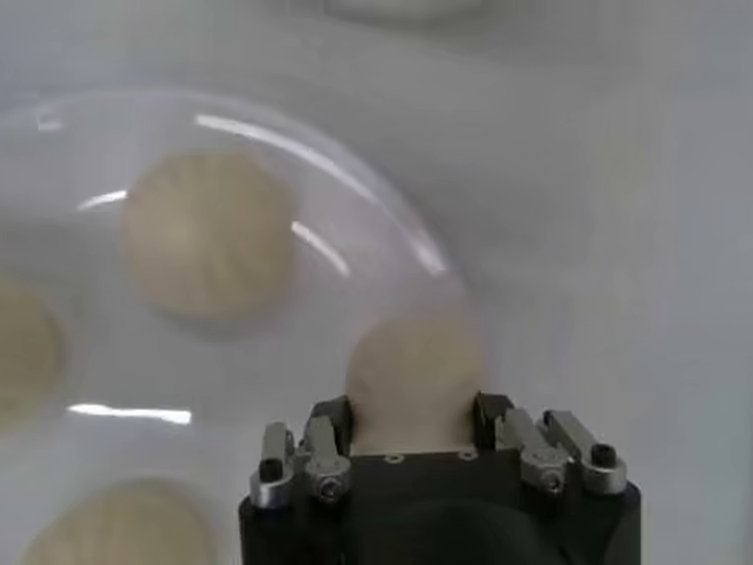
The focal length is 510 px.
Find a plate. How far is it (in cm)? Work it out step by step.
Location: (8, 198)
Opposite edges: (179, 92), (179, 481)
Apparent size = 481 - 92 = 389 px
Actual size ≈ 19.6 cm
Distance = focal length * actual size / apparent size = 510 * 19.6 / 389 = 25.7 cm
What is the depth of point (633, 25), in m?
0.342
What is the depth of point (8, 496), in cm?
24.2
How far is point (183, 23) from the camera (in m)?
0.274
